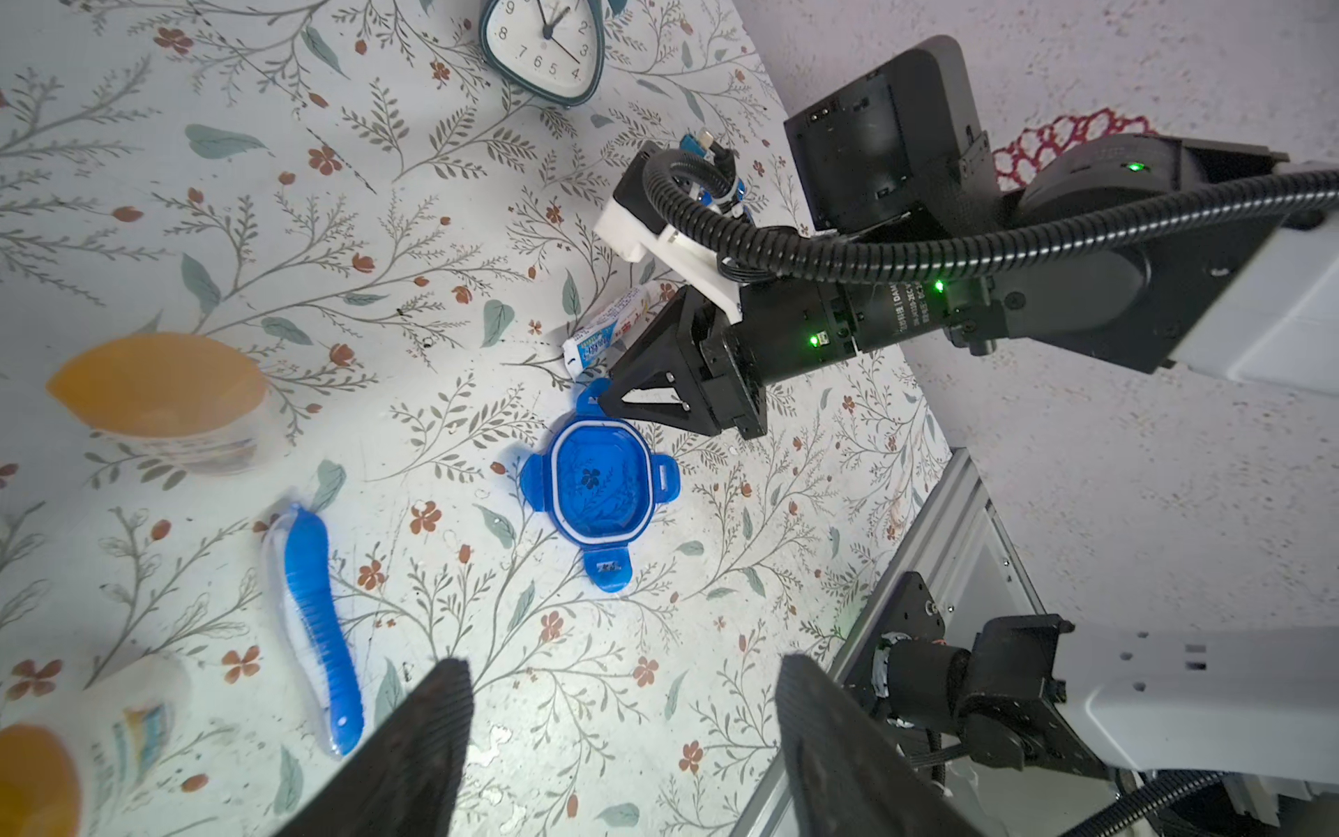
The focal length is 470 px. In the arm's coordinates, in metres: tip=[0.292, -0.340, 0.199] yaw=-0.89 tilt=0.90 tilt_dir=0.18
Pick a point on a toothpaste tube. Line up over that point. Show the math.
Toothpaste tube: at (583, 347)
Going straight down, the gripper lands at: (455, 607)
Offset right in the image: about 0.064 m
Offset up in the image: about 0.153 m
Image right, in the arm's axes = (cos(yaw), sin(yaw)) = (cos(-0.89), sin(-0.89)) = (0.629, -0.777)
Image up, in the arm's axes = (-sin(yaw), cos(yaw)) = (0.777, 0.629)
Move = offset right * image right + offset up * image up = 0.064 * (0.629, -0.777) + 0.153 * (0.777, 0.629) = (0.159, 0.047) m
Target = tip + move = (0.292, -0.340) + (0.159, 0.047) = (0.451, -0.293) m
Length of the move = sqrt(0.159^2 + 0.047^2) = 0.166 m
Lined up to begin with (within 0.02 m)? 0.166 >= 0.02, so no
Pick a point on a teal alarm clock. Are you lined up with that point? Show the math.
Teal alarm clock: at (541, 39)
Going straight down, the gripper lands at: (455, 607)
Offset right in the image: about 0.014 m
Offset up in the image: about 0.348 m
Image right, in the arm's axes = (cos(yaw), sin(yaw)) = (cos(-0.89), sin(-0.89)) = (0.629, -0.777)
Image up, in the arm's axes = (-sin(yaw), cos(yaw)) = (0.777, 0.629)
Move = offset right * image right + offset up * image up = 0.014 * (0.629, -0.777) + 0.348 * (0.777, 0.629) = (0.279, 0.208) m
Target = tip + move = (0.292, -0.340) + (0.279, 0.208) = (0.571, -0.132) m
Length of the move = sqrt(0.279^2 + 0.208^2) = 0.348 m
Lined up (within 0.02 m)? 0.348 >= 0.02, so no
